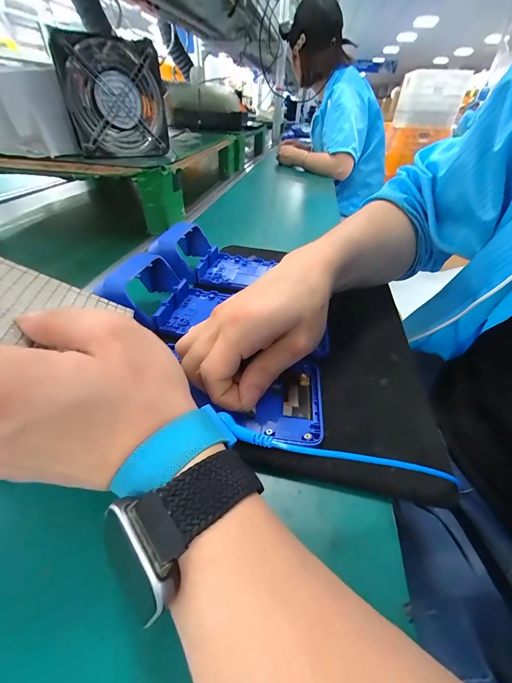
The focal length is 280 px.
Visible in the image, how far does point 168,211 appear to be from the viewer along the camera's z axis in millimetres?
482

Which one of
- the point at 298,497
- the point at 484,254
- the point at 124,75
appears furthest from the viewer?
the point at 124,75

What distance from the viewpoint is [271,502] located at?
17.5 cm

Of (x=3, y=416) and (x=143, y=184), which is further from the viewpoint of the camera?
(x=143, y=184)

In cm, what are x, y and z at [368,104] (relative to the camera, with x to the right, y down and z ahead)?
(37.6, -79.2, 93.3)

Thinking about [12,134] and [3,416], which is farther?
[12,134]

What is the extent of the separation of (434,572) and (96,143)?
0.719m

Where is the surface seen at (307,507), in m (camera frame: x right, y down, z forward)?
(0.032, 0.102, 0.171)

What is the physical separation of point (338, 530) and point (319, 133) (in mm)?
1276

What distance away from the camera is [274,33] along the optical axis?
1.319 meters

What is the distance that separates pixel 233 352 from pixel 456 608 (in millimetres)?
283

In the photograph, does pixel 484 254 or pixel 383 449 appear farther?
pixel 484 254

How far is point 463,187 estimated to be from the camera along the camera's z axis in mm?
258

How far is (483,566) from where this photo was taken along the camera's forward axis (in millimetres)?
231

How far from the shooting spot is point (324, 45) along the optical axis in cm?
94.4

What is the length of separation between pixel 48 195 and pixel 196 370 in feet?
2.320

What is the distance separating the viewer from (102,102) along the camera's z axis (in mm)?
439

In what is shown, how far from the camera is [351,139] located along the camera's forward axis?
94.2 centimetres

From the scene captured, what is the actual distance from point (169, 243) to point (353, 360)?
0.245 m

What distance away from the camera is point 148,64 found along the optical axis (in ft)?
1.458

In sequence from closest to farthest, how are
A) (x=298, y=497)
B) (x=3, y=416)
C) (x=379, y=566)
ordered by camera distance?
(x=3, y=416) → (x=379, y=566) → (x=298, y=497)

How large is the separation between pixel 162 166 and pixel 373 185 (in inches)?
39.94

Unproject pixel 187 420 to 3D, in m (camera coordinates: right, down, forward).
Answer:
(-0.031, 0.036, 0.128)
